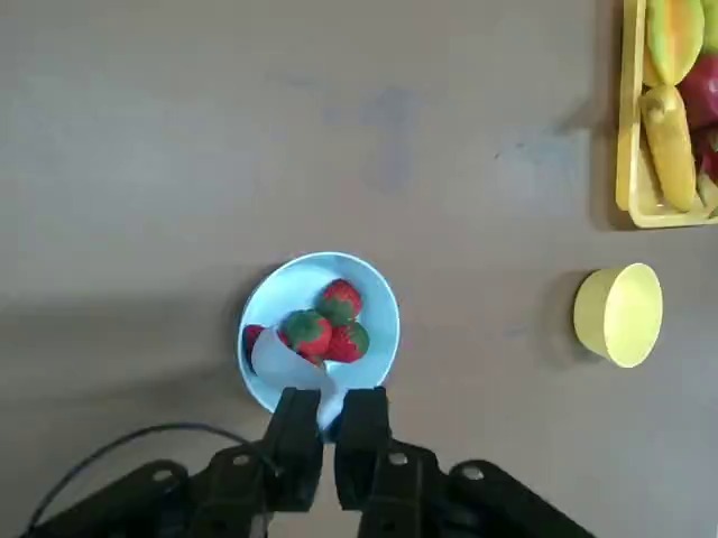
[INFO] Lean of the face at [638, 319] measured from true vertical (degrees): 50
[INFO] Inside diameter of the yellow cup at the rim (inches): 4.4
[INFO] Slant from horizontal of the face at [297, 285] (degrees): 6
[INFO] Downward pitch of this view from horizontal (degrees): 61
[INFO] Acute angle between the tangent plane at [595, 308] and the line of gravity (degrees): 18
